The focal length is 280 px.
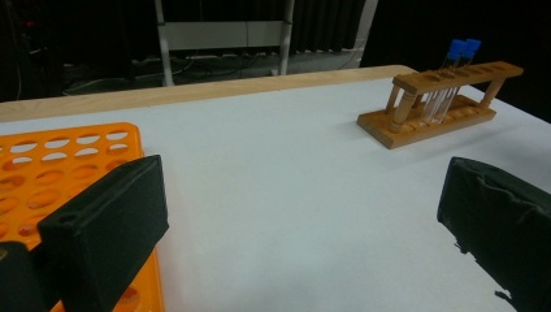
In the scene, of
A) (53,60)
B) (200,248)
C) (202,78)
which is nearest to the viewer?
(200,248)

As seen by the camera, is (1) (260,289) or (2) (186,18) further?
(2) (186,18)

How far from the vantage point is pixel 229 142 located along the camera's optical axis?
340 millimetres

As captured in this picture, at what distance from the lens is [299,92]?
46.5 centimetres

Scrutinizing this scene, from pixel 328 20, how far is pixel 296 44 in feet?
1.09

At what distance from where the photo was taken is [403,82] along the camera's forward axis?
32.4 cm

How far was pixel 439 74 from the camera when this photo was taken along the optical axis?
359mm

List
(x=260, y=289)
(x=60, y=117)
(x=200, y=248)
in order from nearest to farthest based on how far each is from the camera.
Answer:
(x=260, y=289)
(x=200, y=248)
(x=60, y=117)

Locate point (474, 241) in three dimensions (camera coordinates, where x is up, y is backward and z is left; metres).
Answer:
(-0.022, -0.072, -0.052)

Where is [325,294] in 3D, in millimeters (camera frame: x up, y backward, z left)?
(-101, -206, -36)

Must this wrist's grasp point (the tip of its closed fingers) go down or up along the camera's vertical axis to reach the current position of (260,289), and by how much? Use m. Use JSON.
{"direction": "down", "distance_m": 0.088}

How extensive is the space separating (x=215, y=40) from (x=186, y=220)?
1.67 m

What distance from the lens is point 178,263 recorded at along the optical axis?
0.698 ft

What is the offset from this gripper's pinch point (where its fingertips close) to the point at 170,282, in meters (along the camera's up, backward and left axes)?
(-0.083, -0.087, 0.084)

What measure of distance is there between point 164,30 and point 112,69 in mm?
369

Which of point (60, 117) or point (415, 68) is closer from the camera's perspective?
point (60, 117)

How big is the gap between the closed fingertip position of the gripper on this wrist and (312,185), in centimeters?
18.6

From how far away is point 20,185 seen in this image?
0.20 metres

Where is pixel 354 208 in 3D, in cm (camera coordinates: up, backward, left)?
(-5.1, -27.6, -7.7)

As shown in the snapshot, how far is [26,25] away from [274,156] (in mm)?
1922

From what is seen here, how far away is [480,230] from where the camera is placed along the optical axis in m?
0.07

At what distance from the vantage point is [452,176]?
0.08 metres

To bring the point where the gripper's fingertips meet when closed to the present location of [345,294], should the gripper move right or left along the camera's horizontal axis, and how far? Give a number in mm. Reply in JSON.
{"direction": "right", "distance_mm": 42}

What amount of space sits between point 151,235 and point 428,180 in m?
0.32

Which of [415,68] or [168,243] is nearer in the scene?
[168,243]

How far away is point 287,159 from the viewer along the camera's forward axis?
326mm

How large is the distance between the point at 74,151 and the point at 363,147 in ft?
1.00
